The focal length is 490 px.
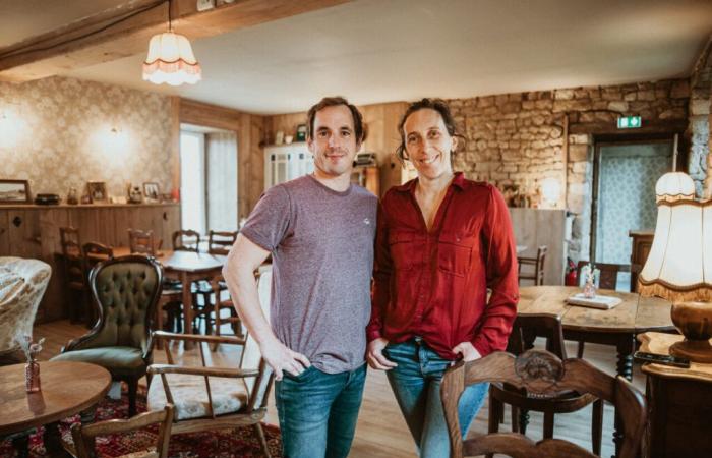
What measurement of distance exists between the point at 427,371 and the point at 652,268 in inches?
40.1

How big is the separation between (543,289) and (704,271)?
2142mm

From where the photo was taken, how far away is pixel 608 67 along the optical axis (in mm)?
5930

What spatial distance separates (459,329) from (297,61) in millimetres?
4854

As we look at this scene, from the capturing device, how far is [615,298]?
3369 millimetres

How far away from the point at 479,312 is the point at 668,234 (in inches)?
33.9

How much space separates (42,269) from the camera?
12.5 feet

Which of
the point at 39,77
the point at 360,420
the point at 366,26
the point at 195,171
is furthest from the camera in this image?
the point at 195,171

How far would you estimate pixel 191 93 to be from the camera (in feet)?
24.6

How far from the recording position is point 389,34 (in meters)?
4.67

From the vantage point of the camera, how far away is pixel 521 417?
8.43 ft

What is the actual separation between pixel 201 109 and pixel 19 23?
153 inches

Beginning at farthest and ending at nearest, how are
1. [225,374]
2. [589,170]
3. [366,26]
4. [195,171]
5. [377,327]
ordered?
[195,171], [589,170], [366,26], [225,374], [377,327]

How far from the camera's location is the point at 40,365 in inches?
105

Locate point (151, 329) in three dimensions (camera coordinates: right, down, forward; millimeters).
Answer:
(-1442, 705, 3432)

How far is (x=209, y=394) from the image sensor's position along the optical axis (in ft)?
7.53

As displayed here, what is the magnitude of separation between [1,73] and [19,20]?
1327mm

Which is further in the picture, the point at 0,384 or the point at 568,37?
the point at 568,37

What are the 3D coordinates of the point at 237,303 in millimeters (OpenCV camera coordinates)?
(-363, 229, 1494)

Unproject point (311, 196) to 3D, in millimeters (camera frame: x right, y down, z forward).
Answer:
(-141, -102, 1554)

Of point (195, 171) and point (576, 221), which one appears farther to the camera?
point (195, 171)

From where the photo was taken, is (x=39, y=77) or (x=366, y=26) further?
(x=39, y=77)

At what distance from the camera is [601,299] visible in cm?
330
